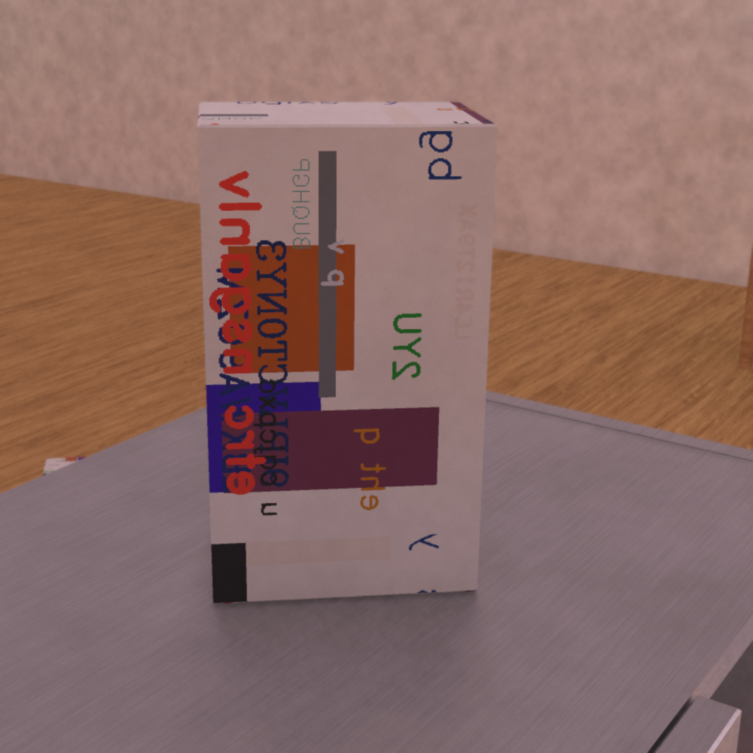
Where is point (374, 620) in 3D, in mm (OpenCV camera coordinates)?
(-1, 82, 417)

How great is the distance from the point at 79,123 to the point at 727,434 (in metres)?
3.06

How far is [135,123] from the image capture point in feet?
14.62

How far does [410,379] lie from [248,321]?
5.7 cm

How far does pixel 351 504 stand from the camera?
1.375ft

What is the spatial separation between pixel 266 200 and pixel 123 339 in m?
2.53

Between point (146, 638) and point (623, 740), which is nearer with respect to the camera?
point (623, 740)

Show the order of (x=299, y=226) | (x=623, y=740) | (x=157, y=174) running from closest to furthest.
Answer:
(x=623, y=740), (x=299, y=226), (x=157, y=174)

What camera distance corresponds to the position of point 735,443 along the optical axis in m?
2.29

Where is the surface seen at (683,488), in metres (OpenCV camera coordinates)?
(0.130, 0.047, 0.524)

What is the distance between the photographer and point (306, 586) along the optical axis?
0.43 m

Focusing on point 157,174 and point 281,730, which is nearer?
point 281,730

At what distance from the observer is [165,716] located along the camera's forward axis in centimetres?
36.3

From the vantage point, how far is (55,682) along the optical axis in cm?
37.9

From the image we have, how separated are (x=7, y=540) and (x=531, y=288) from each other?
293.7cm

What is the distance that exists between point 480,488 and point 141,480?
0.554 feet

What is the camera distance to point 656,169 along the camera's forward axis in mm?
3441

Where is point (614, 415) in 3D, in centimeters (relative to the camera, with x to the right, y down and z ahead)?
(46.5, 7.6, 242.8)

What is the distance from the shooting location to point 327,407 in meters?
0.41

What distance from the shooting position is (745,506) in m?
0.51

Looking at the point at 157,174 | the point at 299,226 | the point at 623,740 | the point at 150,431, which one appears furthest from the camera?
the point at 157,174

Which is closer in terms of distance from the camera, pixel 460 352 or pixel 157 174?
pixel 460 352

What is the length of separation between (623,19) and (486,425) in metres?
3.02
